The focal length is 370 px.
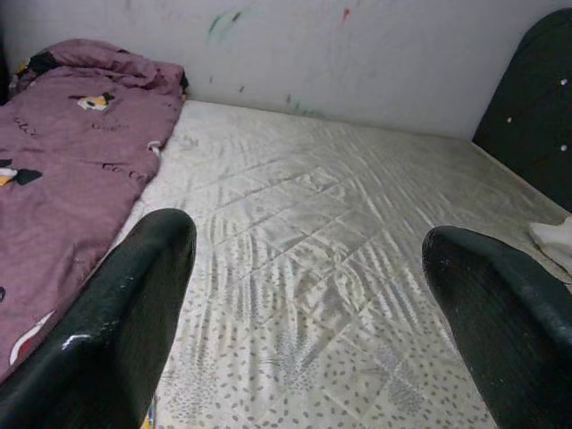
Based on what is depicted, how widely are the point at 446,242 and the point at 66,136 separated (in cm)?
101.4

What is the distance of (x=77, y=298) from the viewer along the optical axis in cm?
6.3

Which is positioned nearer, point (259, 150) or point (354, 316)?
point (354, 316)

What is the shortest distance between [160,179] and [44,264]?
356 millimetres

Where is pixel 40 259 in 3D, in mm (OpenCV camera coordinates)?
(-379, 70, 549)

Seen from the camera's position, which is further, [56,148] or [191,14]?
[191,14]

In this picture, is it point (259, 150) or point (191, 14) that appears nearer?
point (259, 150)

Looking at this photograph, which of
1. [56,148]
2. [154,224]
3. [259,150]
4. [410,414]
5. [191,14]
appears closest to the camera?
[154,224]

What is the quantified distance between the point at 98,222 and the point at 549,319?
0.711 meters

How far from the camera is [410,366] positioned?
55.2 centimetres

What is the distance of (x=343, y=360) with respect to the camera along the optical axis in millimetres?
539

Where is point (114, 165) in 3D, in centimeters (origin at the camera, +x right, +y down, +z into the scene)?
(-39.8, -10.9, 82.2)

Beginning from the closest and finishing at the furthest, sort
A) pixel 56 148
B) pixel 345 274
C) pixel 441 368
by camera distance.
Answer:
pixel 441 368 < pixel 345 274 < pixel 56 148

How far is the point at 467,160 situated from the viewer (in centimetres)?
139.5

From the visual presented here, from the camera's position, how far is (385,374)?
0.532 m

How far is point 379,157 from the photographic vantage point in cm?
124.3

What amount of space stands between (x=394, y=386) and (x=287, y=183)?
1.859 ft

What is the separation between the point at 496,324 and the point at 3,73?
1.565 m

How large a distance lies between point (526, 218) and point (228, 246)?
3.002 feet

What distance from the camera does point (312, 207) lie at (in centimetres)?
88.0

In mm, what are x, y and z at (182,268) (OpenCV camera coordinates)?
(-27, 14, 92)

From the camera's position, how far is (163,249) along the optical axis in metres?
0.078

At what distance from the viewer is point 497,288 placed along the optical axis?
2.84 inches
